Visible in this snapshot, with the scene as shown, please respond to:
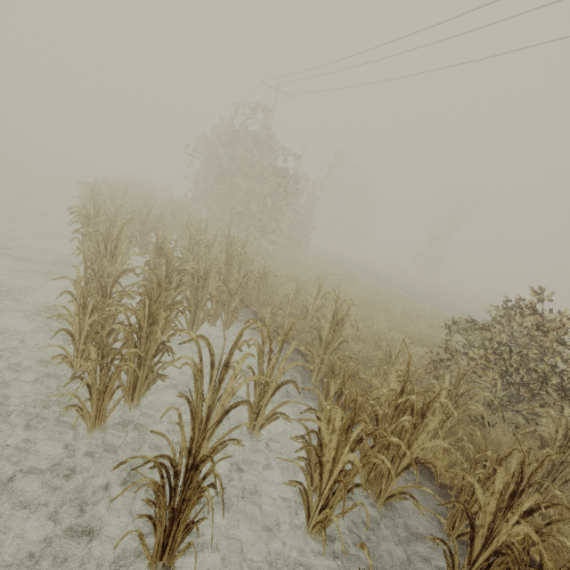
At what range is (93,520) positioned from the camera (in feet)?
8.46

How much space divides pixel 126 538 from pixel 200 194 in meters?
21.2

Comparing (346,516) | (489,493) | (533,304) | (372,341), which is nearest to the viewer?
(489,493)

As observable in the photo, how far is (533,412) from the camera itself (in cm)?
589

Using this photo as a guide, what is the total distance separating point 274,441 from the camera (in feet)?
13.3

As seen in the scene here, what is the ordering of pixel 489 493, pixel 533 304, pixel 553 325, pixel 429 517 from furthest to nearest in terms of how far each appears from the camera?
1. pixel 533 304
2. pixel 553 325
3. pixel 429 517
4. pixel 489 493

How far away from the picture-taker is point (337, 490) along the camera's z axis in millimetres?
2766

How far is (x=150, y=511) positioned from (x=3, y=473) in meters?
1.44

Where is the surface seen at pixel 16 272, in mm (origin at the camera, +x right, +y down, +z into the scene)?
(-6227, -299, 6609)

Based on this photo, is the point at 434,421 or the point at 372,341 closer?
the point at 434,421

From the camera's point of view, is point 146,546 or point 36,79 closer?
point 146,546

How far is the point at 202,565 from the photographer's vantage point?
2502 mm

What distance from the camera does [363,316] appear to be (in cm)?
1097

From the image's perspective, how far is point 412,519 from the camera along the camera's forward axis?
11.4 ft

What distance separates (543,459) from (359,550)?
6.72 ft

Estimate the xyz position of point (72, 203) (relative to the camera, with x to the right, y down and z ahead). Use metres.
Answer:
(-12.40, -4.76, 16.64)

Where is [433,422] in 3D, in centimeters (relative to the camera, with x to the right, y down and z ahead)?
(152, 141, 293)

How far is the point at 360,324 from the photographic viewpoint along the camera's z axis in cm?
940

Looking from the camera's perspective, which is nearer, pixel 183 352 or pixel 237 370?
pixel 237 370

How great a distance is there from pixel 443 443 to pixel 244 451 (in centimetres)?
238
